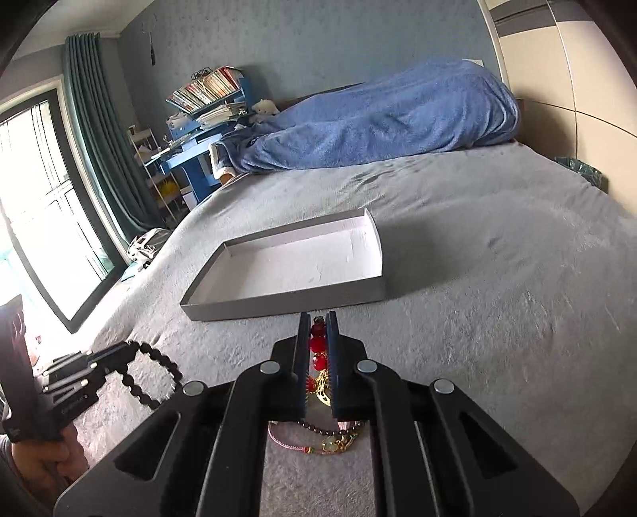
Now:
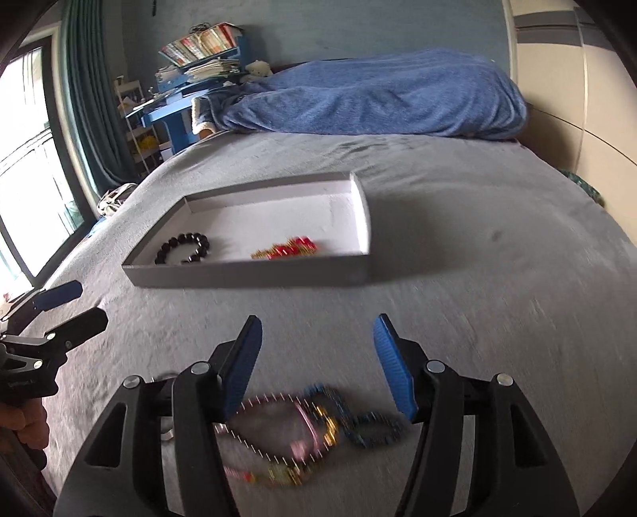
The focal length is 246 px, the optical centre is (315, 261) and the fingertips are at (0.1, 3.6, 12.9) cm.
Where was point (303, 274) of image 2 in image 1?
[334, 296]
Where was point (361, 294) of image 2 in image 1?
[381, 306]
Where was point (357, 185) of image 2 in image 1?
[370, 220]
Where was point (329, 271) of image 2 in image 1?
[354, 291]
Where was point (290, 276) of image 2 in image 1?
[324, 299]
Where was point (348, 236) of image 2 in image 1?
[367, 263]
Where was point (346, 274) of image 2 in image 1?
[367, 293]
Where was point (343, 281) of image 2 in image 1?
[366, 298]
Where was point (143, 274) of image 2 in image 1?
[200, 310]
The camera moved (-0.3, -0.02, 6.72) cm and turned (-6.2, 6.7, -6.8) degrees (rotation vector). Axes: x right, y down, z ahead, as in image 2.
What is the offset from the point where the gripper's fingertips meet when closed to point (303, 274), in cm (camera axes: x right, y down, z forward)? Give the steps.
Same point in image 1: (334, 296)
Lens distortion: small
With the camera's turn undone = (334, 296) rotated by (6.2, -6.7, 6.8) degrees = (303, 269)
Disparity in y = 269 - 274 = -5 px, too small to triangulate
Depth by eye ~ 21.5 cm
Right of the camera = (x - centre x) * depth / focal length = (303 - 315) * 21.5 / 246 = -1.0 cm
Down from the camera = (y - centre y) * depth / focal length = (274 - 261) * 21.5 / 246 = 1.1 cm
From the fingertips = (right, down, depth) - fingertips = (-1.0, 1.1, 21.5) - (0.1, 3.6, 12.9) = (-1.1, -2.5, 8.6) cm
Between the fingers? no
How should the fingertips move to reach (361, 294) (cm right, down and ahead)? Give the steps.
Same point in image 1: (381, 306)
Lens distortion: too large to triangulate
Depth by eye ~ 21.5 cm
Right of the camera = (x - centre x) * depth / focal length = (361 - 315) * 21.5 / 246 = 4.0 cm
Down from the camera = (y - centre y) * depth / focal length = (294 - 261) * 21.5 / 246 = 2.9 cm
From the fingertips = (right, down, depth) - fingertips = (4.0, 2.9, 21.5) - (0.1, 3.6, 12.9) = (3.9, -0.7, 8.6) cm
Between the fingers? no
